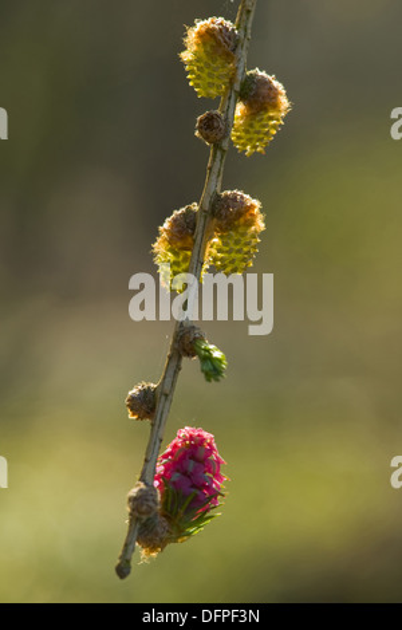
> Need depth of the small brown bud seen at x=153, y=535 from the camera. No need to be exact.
12cm
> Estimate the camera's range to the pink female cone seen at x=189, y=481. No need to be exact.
13cm
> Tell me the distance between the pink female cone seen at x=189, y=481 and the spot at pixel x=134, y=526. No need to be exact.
1cm
